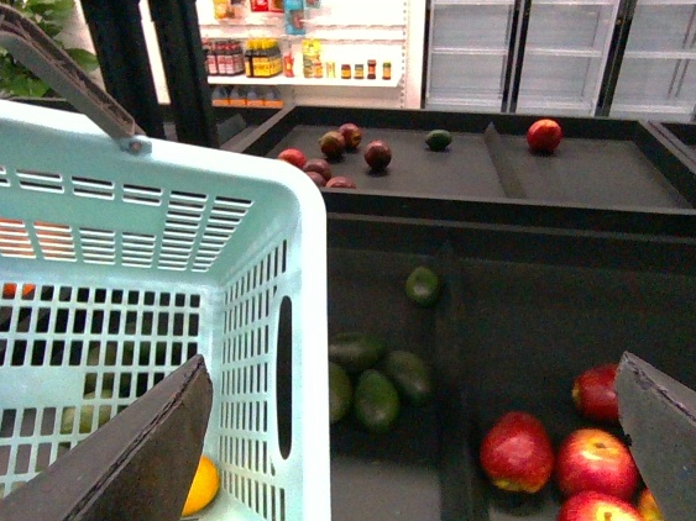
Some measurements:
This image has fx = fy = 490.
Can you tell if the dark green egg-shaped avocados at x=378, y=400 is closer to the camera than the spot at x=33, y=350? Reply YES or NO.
NO

